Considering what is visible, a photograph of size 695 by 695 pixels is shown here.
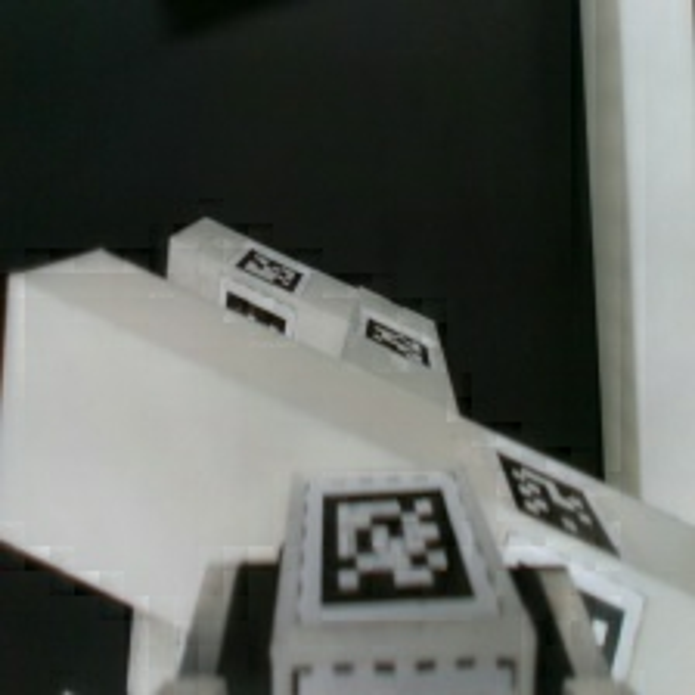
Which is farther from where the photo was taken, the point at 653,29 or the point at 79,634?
the point at 79,634

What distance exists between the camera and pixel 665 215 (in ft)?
0.47

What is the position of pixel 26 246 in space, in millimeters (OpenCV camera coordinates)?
(-127, -21, 191)

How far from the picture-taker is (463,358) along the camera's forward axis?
0.602 ft

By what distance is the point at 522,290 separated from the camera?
0.588ft

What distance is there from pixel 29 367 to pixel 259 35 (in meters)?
0.11

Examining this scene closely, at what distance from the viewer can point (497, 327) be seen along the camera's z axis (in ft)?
0.59

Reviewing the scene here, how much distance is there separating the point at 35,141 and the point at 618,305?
21.1 cm

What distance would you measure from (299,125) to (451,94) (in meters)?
0.06

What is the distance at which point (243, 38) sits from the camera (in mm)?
176

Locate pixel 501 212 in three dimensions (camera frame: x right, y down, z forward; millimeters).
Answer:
(54, -26, 177)

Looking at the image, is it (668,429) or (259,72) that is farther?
(259,72)

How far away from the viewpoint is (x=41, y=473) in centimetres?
9.5

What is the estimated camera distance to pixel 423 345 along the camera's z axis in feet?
0.52

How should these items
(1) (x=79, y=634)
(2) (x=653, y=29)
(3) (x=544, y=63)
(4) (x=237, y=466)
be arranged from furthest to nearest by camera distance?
(1) (x=79, y=634)
(3) (x=544, y=63)
(2) (x=653, y=29)
(4) (x=237, y=466)

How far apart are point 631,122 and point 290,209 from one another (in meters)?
0.11

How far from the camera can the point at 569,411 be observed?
183 millimetres

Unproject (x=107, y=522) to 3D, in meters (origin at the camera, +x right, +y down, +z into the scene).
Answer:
(-0.047, 0.020, 0.095)

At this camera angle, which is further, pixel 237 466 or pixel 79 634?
pixel 79 634

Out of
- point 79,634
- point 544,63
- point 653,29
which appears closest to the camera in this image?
point 653,29

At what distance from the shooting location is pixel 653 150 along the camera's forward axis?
5.61 inches

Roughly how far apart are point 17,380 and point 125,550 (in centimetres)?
2.7
